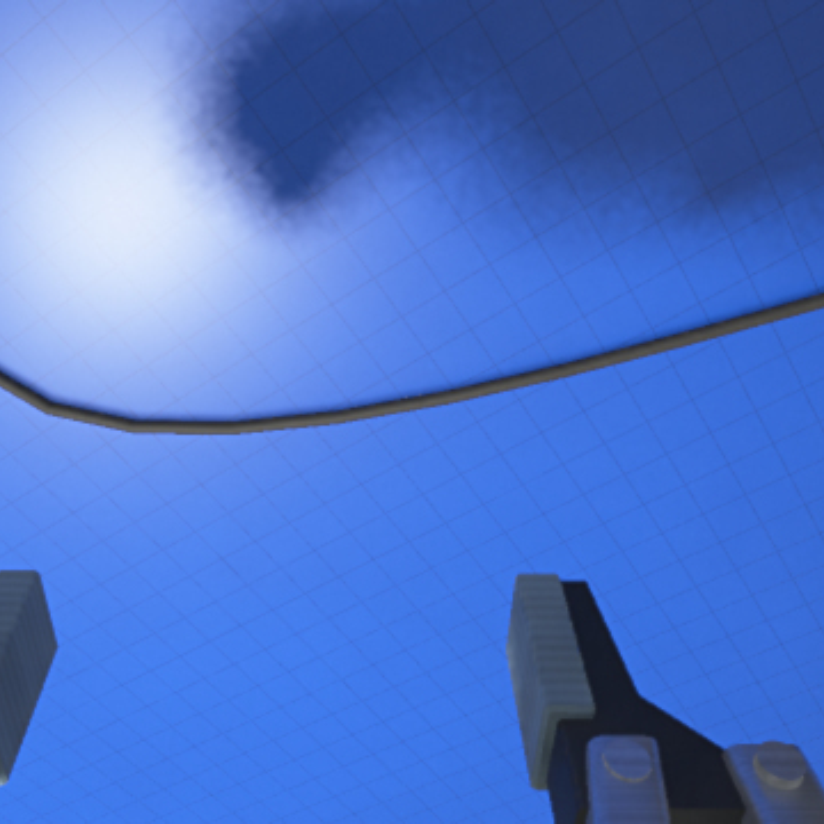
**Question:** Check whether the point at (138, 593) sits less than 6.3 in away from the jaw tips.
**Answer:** Yes

